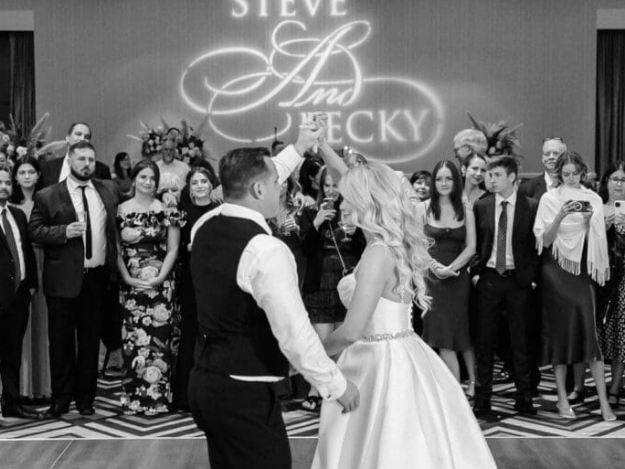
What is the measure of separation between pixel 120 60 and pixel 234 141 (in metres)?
1.92

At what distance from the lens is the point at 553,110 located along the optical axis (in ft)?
46.9

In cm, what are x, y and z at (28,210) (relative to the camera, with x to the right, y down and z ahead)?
(-186, -16, 673)

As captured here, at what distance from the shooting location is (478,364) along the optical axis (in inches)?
246

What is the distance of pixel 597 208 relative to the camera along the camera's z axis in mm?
6151

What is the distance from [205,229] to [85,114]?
11.6 m

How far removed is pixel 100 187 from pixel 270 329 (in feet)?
11.9

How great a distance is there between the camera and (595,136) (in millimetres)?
14401

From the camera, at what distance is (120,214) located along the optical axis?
6.30 m

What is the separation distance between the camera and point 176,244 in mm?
6239

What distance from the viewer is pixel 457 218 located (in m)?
6.39

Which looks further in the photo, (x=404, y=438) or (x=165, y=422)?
(x=165, y=422)

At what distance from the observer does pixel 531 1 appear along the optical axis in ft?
46.8

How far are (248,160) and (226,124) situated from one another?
11.3 metres

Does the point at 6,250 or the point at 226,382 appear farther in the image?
the point at 6,250

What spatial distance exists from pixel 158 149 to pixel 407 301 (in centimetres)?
642

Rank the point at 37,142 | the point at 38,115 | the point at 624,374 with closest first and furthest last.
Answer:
the point at 624,374
the point at 37,142
the point at 38,115

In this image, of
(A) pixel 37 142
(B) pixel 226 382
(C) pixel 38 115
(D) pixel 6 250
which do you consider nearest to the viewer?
(B) pixel 226 382

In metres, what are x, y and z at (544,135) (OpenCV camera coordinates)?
(3.22, -1.37, 14.30)

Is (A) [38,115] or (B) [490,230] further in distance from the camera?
(A) [38,115]

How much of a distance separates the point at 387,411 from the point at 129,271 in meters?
3.44

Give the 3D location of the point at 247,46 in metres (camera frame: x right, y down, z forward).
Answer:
(-0.90, -2.60, 14.23)

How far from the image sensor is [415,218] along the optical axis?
329 cm
